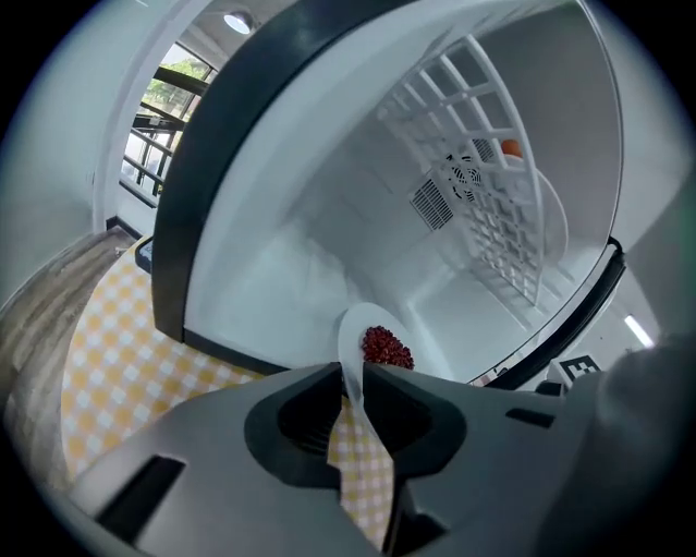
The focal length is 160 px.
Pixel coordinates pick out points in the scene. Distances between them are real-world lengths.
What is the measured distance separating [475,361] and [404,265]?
0.750 ft

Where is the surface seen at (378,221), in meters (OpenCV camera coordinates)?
(0.051, -0.095, 0.265)

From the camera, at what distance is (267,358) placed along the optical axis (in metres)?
0.092

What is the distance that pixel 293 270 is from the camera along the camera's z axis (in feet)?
0.503

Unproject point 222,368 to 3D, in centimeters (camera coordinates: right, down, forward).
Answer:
(-10.8, 7.7, 11.1)

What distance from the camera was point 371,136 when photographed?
189 millimetres

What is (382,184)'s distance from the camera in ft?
0.760

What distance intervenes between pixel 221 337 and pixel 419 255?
32.9cm

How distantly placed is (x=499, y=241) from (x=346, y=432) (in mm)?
322

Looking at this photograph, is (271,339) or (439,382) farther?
(271,339)

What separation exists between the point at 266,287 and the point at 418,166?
270 mm

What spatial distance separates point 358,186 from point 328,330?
20.8 centimetres

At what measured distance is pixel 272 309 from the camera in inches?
4.46

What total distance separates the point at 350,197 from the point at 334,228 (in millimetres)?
54

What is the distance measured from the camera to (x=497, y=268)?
0.852 ft

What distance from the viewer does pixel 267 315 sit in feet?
0.351

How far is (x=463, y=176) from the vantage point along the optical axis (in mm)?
158

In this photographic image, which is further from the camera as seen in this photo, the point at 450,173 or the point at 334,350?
the point at 450,173

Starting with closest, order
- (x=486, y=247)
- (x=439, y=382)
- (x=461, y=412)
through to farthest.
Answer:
1. (x=461, y=412)
2. (x=439, y=382)
3. (x=486, y=247)

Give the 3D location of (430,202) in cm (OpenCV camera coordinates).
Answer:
(14.3, -13.3, 25.3)

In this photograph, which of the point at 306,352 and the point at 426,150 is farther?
the point at 426,150

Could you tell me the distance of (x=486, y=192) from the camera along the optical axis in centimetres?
14.2

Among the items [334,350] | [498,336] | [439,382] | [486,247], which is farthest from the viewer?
[486,247]
